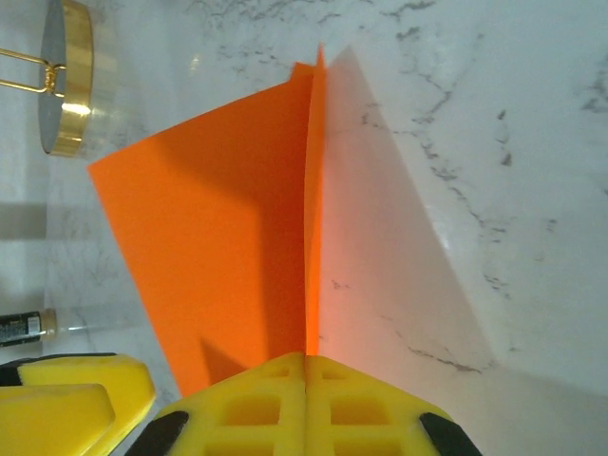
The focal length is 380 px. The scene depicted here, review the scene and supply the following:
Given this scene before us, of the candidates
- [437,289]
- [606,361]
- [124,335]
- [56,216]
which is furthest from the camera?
[56,216]

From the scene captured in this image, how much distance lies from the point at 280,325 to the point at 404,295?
0.123ft

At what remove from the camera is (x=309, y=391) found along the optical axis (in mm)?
71

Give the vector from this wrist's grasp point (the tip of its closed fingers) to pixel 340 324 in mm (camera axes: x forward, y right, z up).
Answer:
(24, 11, 7)

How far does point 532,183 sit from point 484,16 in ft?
0.134

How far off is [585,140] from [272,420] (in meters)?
0.081

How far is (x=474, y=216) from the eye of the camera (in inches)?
3.43

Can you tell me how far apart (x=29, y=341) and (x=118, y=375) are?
374 mm

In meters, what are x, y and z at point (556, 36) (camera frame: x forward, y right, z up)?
(0.075, 0.051, 0.040)

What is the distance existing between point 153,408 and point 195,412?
0.643ft

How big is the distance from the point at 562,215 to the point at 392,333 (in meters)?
0.051

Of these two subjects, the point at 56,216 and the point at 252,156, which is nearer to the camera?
the point at 252,156

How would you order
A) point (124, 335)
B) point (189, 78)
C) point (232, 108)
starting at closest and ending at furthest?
point (232, 108), point (189, 78), point (124, 335)

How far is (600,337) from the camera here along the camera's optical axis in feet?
0.229

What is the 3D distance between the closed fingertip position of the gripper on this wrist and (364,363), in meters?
0.025

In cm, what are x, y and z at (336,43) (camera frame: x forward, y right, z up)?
(11.9, 1.1, 6.0)

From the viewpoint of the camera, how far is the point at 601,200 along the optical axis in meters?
0.070

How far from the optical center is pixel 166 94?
21.6 centimetres

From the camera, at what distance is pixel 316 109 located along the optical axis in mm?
119

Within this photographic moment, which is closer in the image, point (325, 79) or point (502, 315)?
point (502, 315)

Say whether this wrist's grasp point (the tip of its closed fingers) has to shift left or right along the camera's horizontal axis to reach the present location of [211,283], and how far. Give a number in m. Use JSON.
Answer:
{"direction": "left", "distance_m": 0.029}

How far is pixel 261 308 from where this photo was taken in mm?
113

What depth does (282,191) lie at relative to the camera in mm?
112

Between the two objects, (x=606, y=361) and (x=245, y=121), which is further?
(x=245, y=121)

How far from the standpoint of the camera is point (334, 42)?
12.0 cm

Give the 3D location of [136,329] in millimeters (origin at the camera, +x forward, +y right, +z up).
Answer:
(248, -112, -65)

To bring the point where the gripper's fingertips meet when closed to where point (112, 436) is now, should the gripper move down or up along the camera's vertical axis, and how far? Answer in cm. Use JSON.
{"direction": "down", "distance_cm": 5.0}
